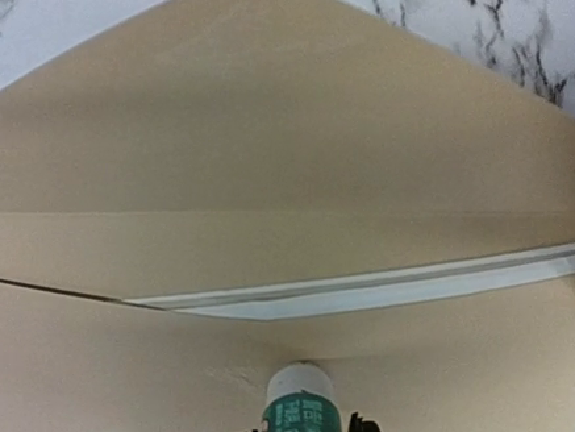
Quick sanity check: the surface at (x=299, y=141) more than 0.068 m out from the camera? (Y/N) Y
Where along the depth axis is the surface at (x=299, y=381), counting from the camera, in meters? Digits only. 0.106
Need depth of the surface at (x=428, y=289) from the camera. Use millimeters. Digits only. 110
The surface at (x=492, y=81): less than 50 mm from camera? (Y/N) N
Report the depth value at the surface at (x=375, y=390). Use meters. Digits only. 0.118
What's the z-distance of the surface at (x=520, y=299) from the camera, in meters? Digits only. 0.111
